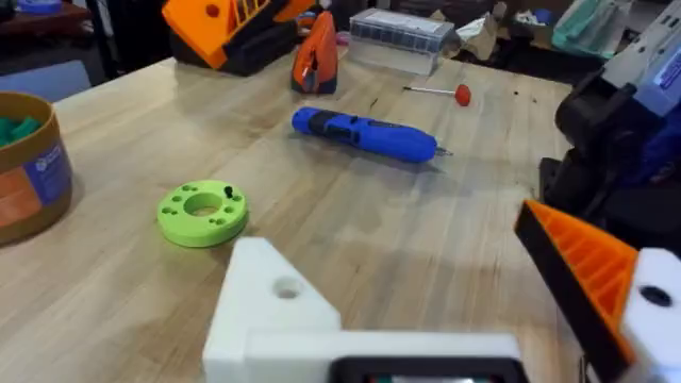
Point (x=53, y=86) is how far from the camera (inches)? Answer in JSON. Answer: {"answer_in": 52.6}
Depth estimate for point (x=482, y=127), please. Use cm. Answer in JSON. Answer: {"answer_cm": 64.3}
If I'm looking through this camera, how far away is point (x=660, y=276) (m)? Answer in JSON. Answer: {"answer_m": 0.142}
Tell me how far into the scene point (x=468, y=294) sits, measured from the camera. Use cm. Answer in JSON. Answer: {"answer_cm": 36.1}
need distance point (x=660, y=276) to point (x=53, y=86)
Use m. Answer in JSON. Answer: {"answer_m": 1.670}
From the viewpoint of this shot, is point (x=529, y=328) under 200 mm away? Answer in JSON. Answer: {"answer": false}
